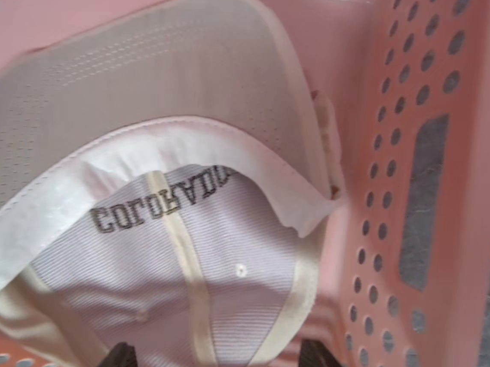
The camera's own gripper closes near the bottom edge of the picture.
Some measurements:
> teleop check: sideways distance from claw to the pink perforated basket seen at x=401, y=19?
Looks like 9.8 centimeters right.
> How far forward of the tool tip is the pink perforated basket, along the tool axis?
Estimated 11.5 centimeters.
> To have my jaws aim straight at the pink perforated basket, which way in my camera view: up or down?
Up.
